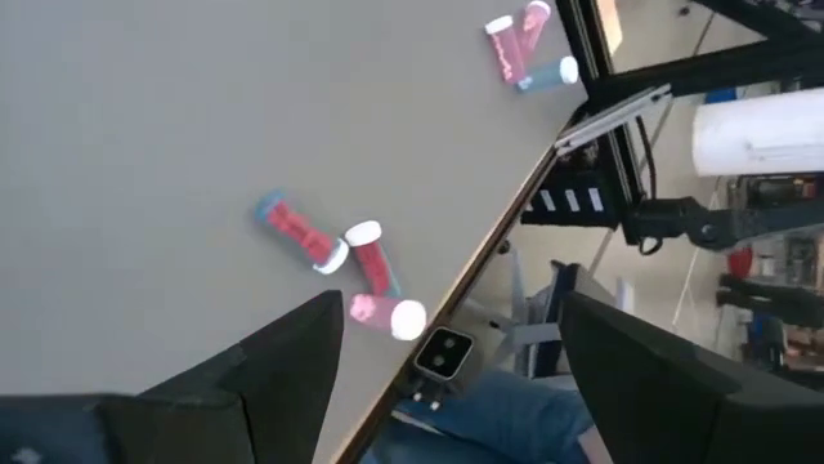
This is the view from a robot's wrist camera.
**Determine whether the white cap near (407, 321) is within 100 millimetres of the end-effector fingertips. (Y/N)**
N

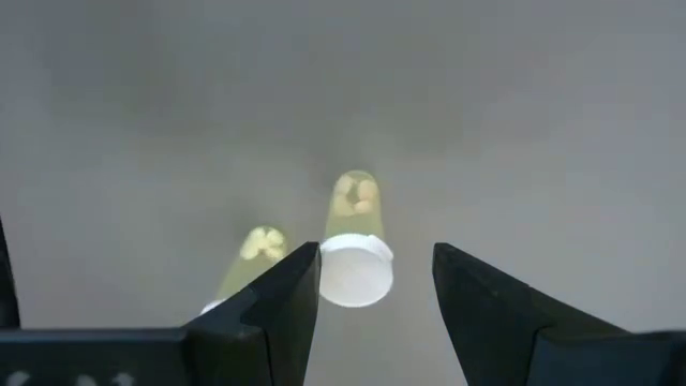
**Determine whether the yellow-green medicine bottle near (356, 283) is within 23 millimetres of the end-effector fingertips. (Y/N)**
Y

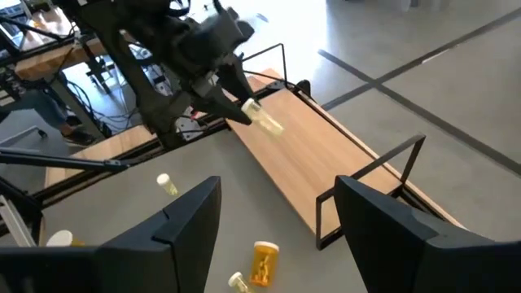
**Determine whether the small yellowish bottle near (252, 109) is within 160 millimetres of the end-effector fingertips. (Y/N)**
N

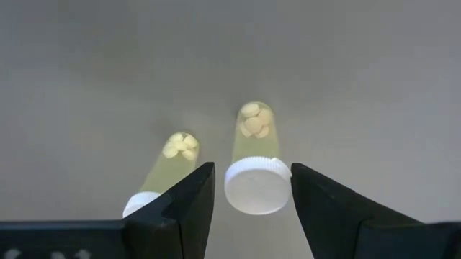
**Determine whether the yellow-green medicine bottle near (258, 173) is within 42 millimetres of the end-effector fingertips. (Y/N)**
Y

